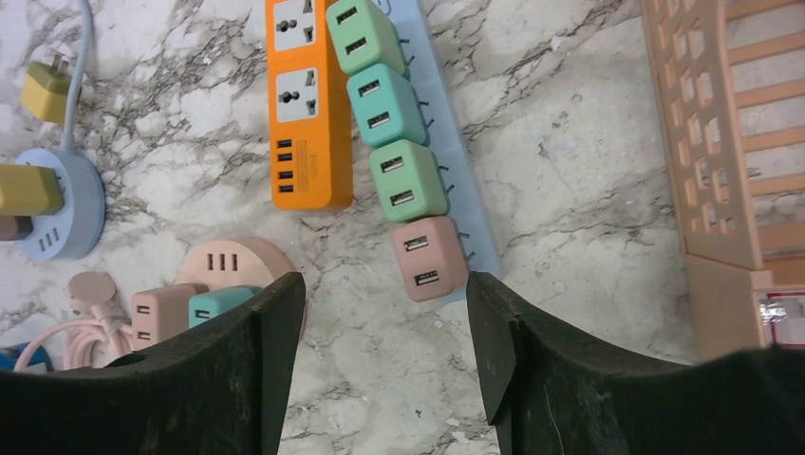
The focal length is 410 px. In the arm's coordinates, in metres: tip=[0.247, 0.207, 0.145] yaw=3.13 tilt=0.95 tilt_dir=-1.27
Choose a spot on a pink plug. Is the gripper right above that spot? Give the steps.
Pink plug: at (429, 258)
Going straight down, the gripper lands at: (437, 268)
Gap right in the picture ≈ -0.004 m
Gap up in the picture ≈ 0.005 m
Picture right, in the arm's axes = (cos(yaw), sin(yaw)) = (cos(3.13), sin(3.13)) = (-1.000, 0.012)
Picture up, in the arm's axes = (-sin(yaw), cos(yaw)) = (-0.012, -1.000)
Move = gap right × picture right + gap up × picture up = -0.004 × (-1.000, 0.012) + 0.005 × (-0.012, -1.000) = (0.004, -0.005) m
Goal = tip + move = (0.247, 0.207) + (0.004, -0.005) = (0.251, 0.202) m
Distance to move = √(0.004² + (-0.005)²) = 0.006 m
Lined up (within 0.02 m)? 0.006 < 0.02, so yes
